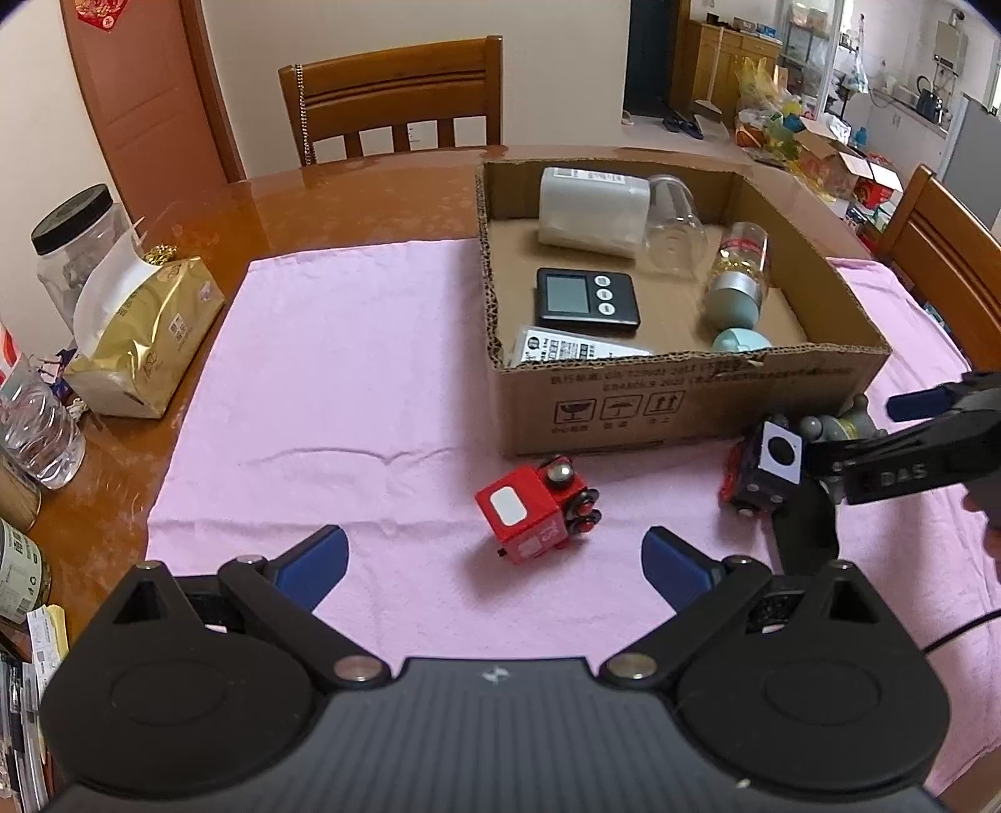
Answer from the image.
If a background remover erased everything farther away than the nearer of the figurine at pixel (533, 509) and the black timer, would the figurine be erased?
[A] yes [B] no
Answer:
B
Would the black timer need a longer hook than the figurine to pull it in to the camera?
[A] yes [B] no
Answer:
A
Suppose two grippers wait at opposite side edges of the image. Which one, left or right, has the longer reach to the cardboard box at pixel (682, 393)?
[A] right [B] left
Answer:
B
